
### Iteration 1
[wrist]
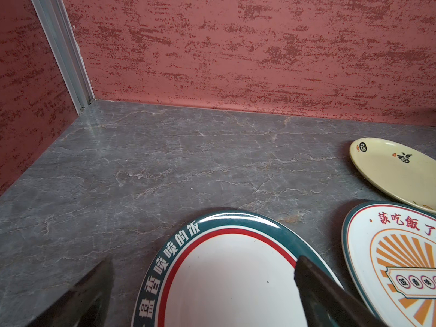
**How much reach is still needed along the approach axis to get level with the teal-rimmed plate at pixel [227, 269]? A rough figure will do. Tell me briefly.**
Approx. 2in.

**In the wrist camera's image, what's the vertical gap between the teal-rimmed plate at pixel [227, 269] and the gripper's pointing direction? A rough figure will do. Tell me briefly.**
Estimate: 3in down.


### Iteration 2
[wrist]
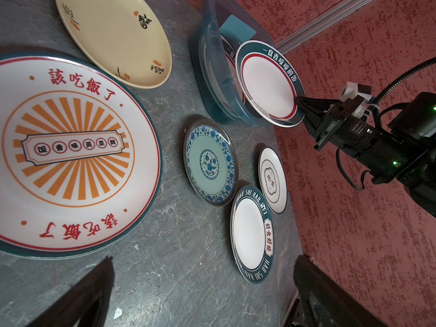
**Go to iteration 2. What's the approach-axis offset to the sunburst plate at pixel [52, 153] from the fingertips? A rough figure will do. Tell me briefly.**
4in in the pointing direction.


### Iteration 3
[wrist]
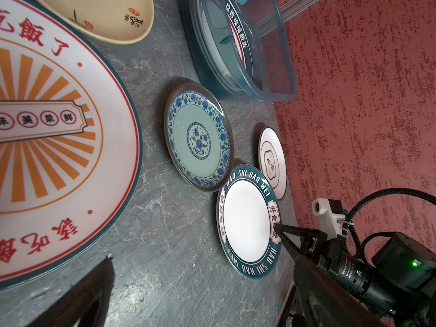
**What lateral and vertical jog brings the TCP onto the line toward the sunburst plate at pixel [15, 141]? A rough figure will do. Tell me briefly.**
The offset is 5in to the left and 2in up.

